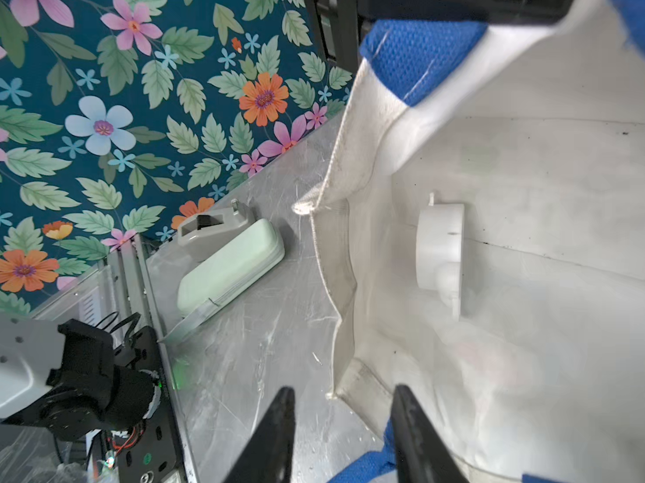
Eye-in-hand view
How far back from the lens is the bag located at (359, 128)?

12.9 cm

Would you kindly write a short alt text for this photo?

A robot gripper reaches over a metallic-looking table beside an open white bag, with floral wallpaper behind.

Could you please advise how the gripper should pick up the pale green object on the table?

Grip it gently across its narrow sides and lift it straight up.

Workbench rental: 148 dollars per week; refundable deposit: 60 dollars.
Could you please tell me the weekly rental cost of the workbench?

148 dollars

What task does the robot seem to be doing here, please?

Possibly packing or unpacking a bag

